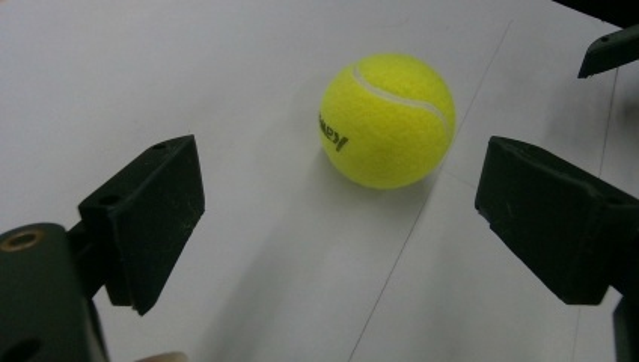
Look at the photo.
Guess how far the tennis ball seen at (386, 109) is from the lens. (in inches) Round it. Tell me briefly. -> The camera is separated from the tennis ball seen at (386, 109) by 5 in.
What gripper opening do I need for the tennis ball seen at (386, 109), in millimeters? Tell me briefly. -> To grasp the tennis ball seen at (386, 109), the gripper must open about 61 mm.
